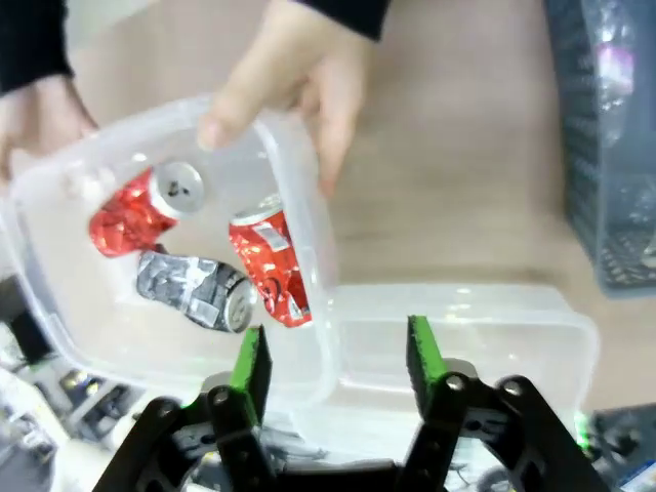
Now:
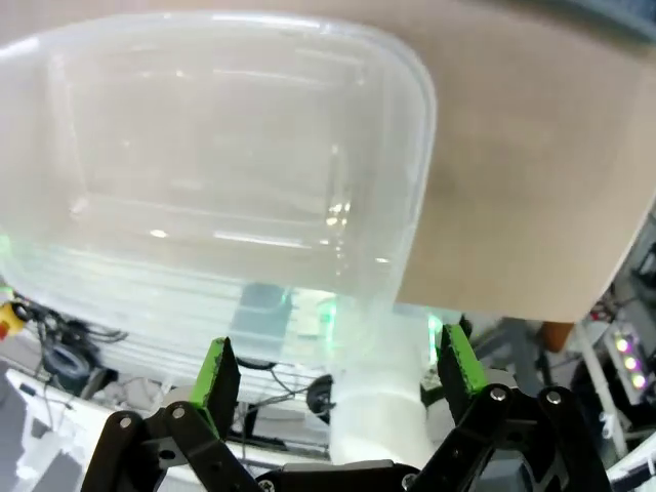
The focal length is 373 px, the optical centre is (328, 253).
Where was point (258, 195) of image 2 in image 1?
[482, 367]
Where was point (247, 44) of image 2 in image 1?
[478, 287]
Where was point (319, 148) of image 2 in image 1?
[519, 338]
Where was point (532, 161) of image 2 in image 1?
[635, 318]
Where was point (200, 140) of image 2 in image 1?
[446, 341]
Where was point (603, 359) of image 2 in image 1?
out of view
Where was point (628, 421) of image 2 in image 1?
out of view
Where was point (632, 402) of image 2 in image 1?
out of view
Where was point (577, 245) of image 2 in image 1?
out of view
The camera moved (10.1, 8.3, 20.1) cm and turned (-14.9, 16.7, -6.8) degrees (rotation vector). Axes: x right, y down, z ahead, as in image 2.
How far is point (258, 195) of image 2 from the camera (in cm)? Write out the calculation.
Same point in image 1: (482, 367)
Lens distortion: too large to triangulate
Estimated depth ≈ 28.5 cm
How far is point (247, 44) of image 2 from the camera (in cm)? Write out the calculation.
Same point in image 1: (478, 287)
Lens distortion: too large to triangulate
Estimated depth ≈ 21.8 cm
